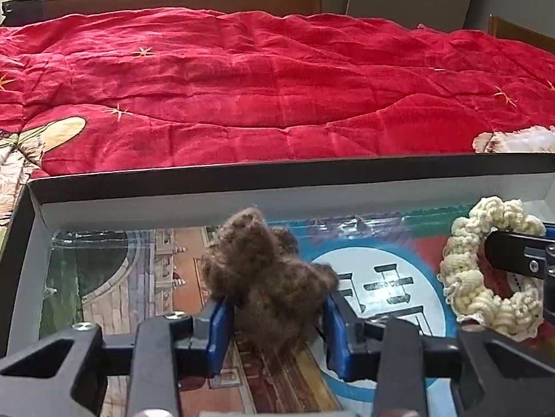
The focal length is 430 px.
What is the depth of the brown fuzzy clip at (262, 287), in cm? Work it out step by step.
Physical size ≈ 3.2 cm
Edge pixels: (235, 319), (297, 247)
Apparent size = √((297 − 235)² + (319 − 247)²) = 95 px
Distance from the camera = focal length × physical size / apparent size = 430 × 3.2 / 95 = 14.5 cm
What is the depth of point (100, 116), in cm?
27.5
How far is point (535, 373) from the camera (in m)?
0.071
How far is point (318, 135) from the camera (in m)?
0.281
